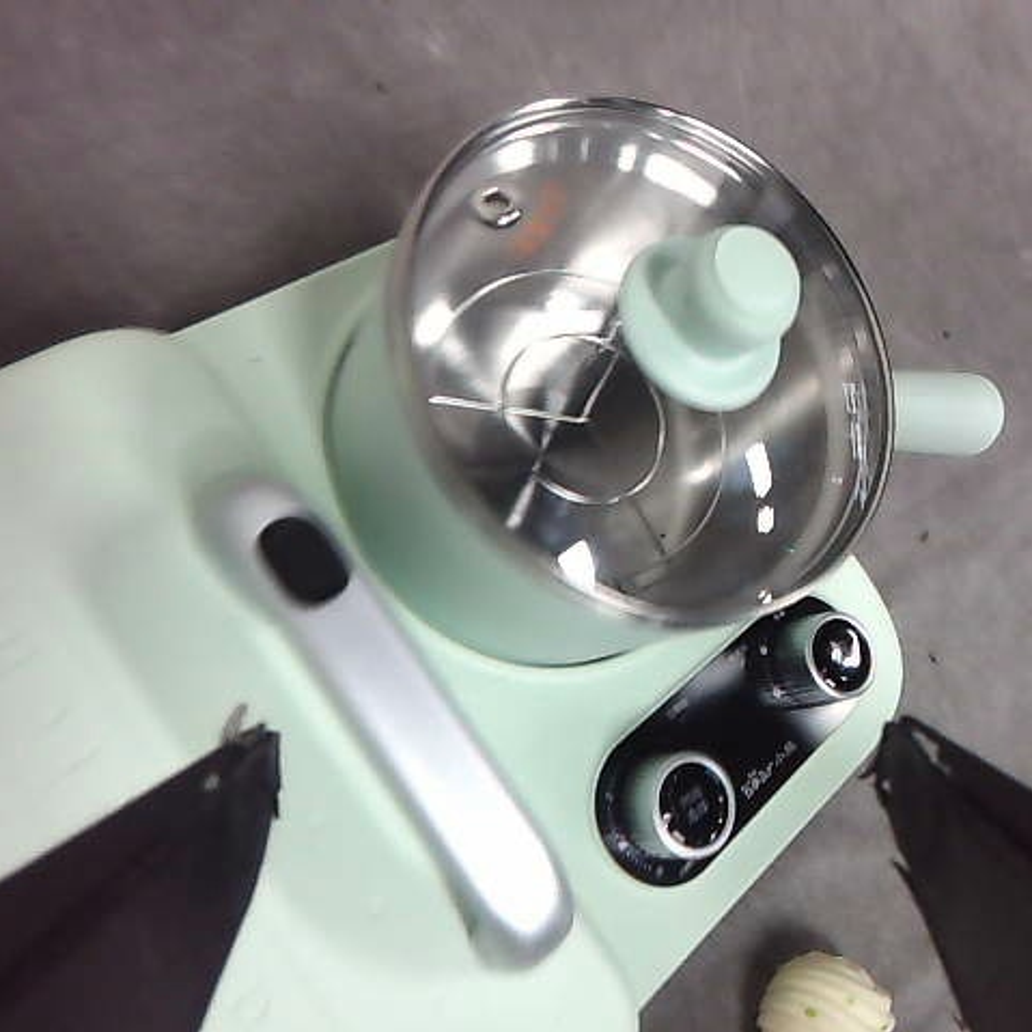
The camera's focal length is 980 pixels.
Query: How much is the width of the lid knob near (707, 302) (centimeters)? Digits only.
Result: 4
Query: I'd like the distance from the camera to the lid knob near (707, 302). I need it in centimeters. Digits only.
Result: 24
